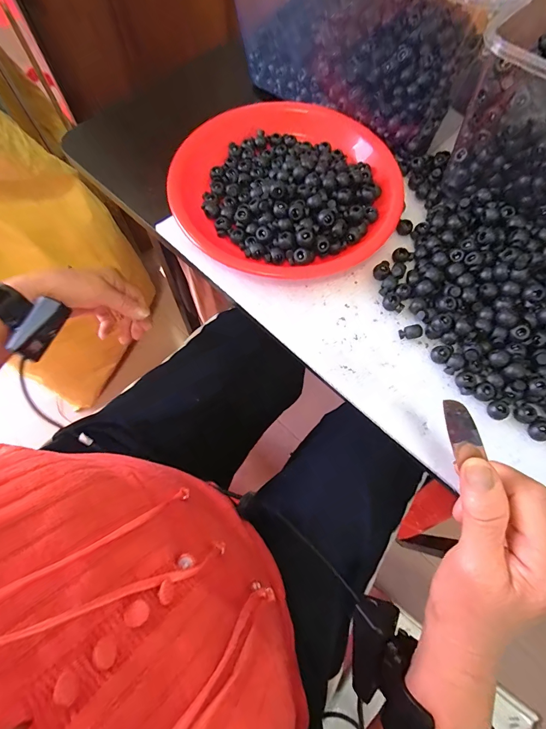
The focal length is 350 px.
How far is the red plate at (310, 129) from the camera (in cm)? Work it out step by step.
Opposite edges: (166, 191), (405, 191)
Actual span ≈ 24.2 cm
Span in the image = 405 − 166 = 239 px
Depth = focal length × actual span ÷ span in the image = 350 × 24.2 ÷ 239 = 35.4 cm
